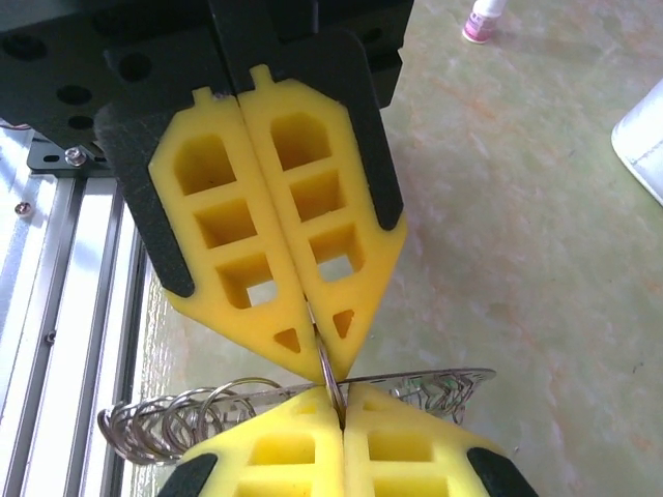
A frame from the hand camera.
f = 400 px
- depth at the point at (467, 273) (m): 0.30
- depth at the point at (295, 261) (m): 0.08
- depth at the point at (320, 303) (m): 0.08
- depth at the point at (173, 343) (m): 0.25
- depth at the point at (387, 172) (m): 0.08
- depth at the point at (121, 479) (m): 0.22
